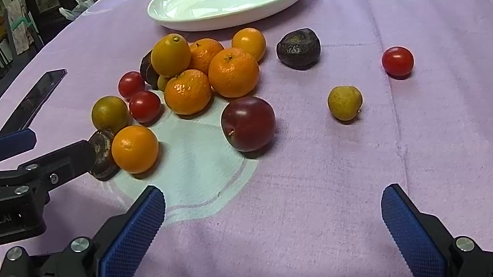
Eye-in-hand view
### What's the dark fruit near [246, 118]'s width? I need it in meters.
0.038 m

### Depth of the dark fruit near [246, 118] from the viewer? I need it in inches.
7.2 in

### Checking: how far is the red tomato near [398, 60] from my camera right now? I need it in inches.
8.9 in

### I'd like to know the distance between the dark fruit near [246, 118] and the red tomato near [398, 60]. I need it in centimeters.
14.7 cm

